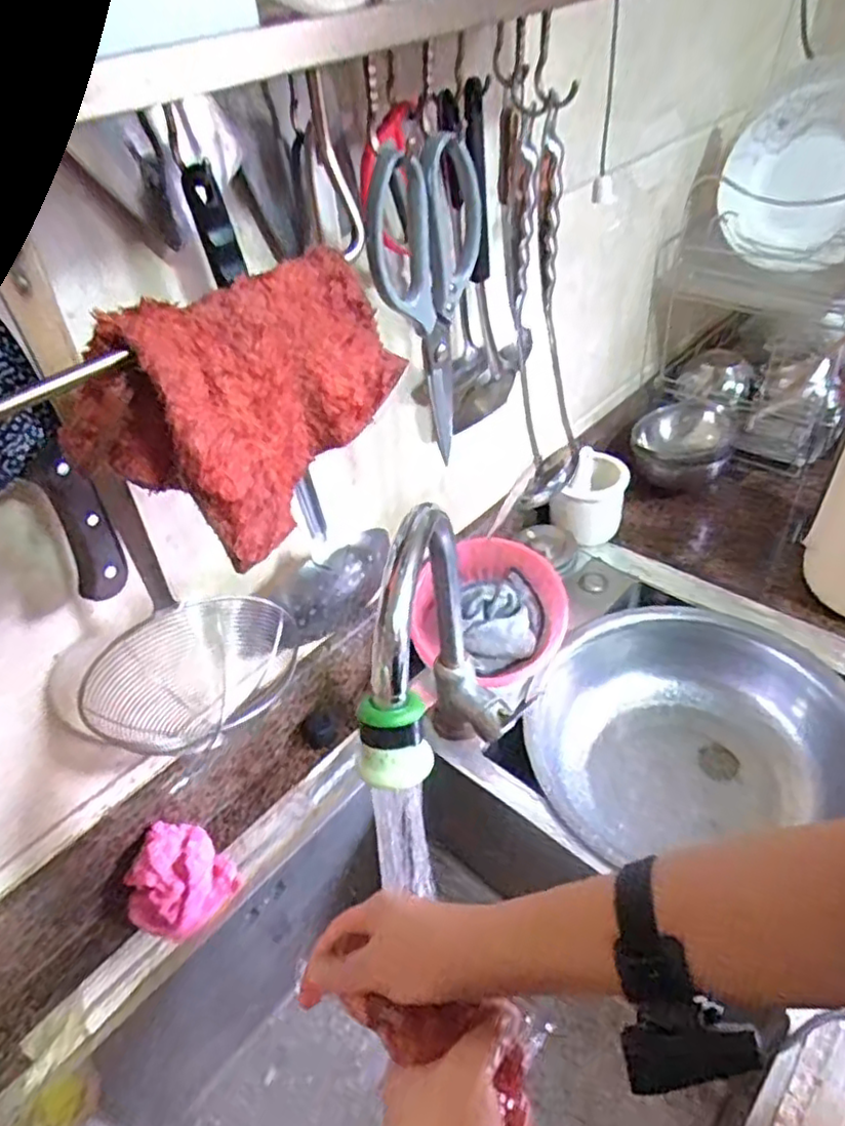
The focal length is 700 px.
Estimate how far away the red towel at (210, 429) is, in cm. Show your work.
Endpoints: (315, 247), (153, 490)
Physical size ≈ 15.7 cm
Apparent size = sqrt((315 - 153)^2 + (490 - 247)^2) = 292 px
Distance = focal length * physical size / apparent size = 700 * 15.7 / 292 = 37.6 cm
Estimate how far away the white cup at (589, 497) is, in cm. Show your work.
Endpoints: (621, 461), (573, 539)
Physical size ≈ 12.3 cm
Apparent size = sqrt((621 - 573)^2 + (539 - 461)^2) = 92 px
Distance = focal length * physical size / apparent size = 700 * 12.3 / 92 = 93.6 cm
